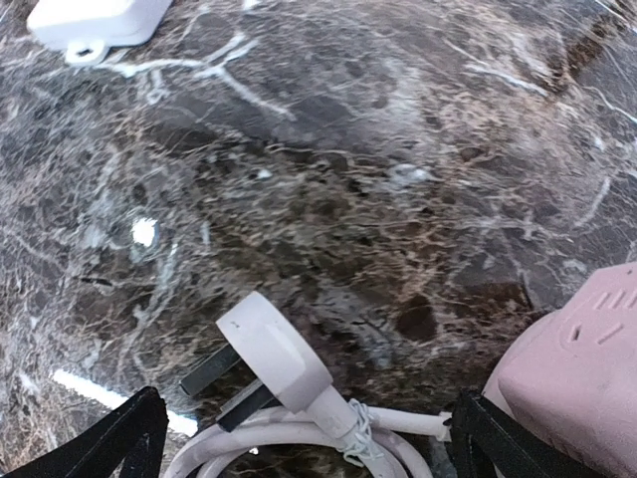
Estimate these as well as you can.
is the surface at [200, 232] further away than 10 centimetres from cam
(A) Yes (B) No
A
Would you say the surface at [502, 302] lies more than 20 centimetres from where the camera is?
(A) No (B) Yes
A
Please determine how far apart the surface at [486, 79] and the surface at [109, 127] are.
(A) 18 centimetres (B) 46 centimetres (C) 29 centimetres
A
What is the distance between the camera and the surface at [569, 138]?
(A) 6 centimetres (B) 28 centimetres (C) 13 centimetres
C
